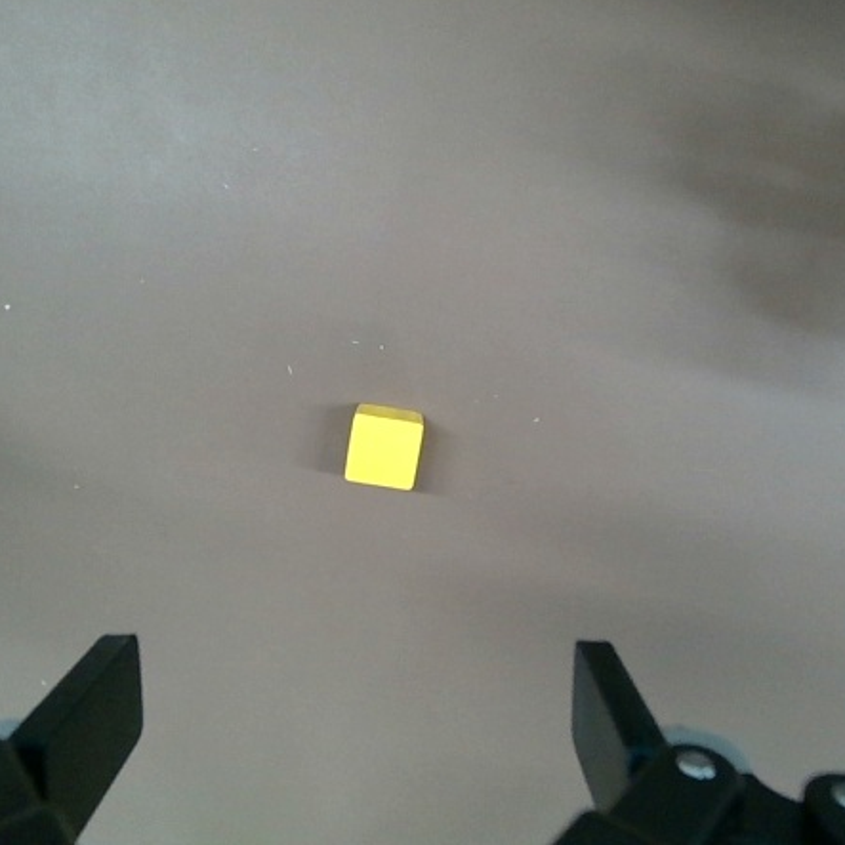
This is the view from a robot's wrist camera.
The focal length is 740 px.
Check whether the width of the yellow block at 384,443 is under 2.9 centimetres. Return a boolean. False
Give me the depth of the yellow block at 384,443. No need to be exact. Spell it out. Fifty-two centimetres.
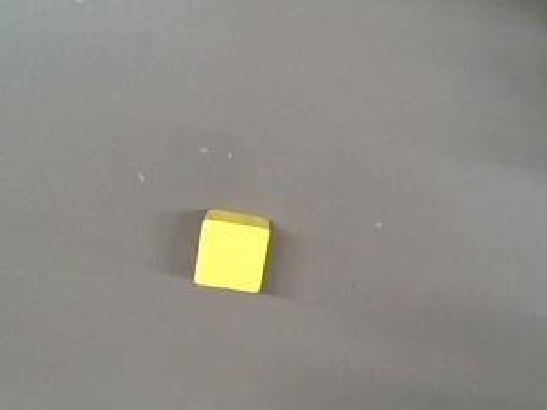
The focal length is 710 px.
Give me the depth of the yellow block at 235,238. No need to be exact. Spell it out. Fifty-two centimetres.
